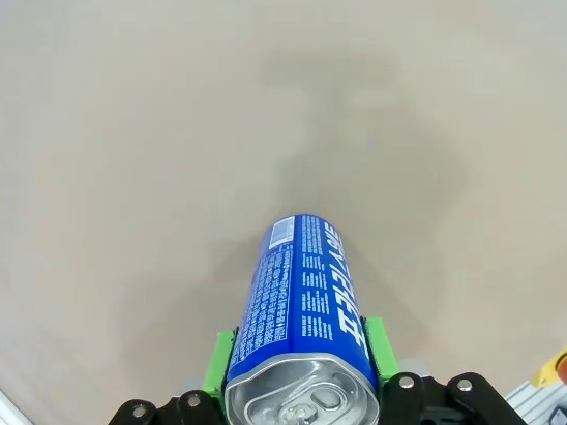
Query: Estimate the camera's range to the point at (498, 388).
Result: 25.7 centimetres
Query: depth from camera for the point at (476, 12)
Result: 20.1 centimetres
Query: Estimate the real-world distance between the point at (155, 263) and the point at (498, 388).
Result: 29.2 centimetres
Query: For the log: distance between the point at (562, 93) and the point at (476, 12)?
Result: 8.6 centimetres
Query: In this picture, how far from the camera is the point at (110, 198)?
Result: 23.6 centimetres
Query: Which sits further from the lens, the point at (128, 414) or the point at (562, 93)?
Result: the point at (562, 93)
